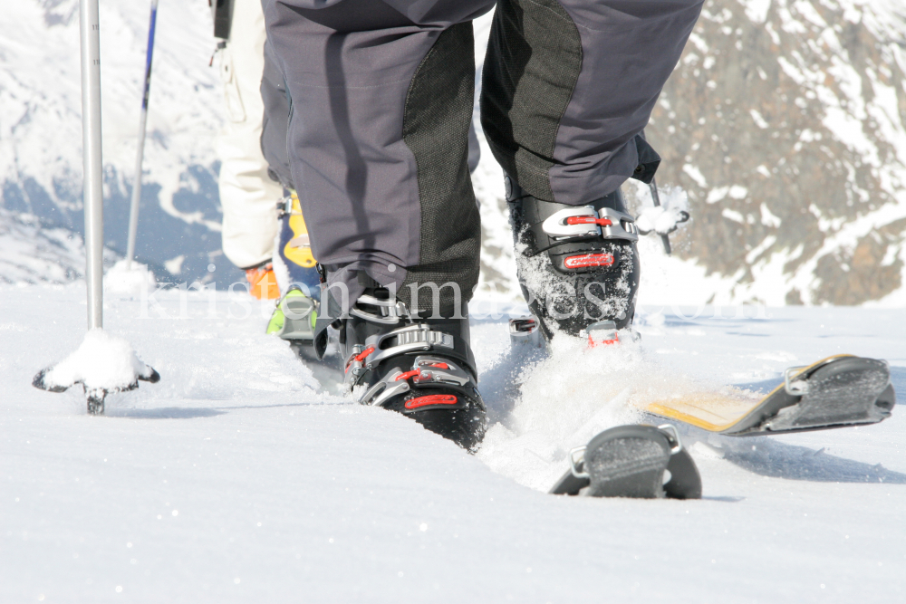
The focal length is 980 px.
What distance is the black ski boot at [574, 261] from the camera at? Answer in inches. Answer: Estimated at 39.4 inches.
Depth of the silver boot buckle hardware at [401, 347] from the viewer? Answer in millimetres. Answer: The silver boot buckle hardware at [401, 347] sits about 932 millimetres away.
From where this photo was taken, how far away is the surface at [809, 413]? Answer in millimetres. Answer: 685 millimetres, roughly.
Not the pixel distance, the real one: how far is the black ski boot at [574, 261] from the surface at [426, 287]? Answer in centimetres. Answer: Around 15.8 centimetres, point to point.
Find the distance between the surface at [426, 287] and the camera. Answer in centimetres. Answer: 96.2 centimetres, roughly.
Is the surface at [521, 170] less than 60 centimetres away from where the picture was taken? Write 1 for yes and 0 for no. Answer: 0
